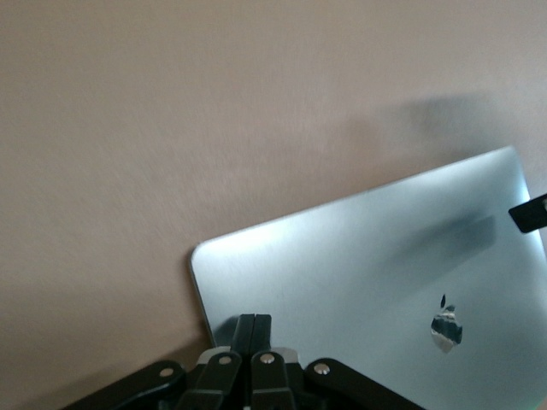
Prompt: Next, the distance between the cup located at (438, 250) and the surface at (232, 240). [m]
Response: I don't see any cup in this image.

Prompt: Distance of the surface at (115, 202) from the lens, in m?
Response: About 0.143 m

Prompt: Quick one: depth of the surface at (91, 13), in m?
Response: About 0.147 m

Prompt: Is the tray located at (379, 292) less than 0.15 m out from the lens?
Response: I don't see any tray in this image.

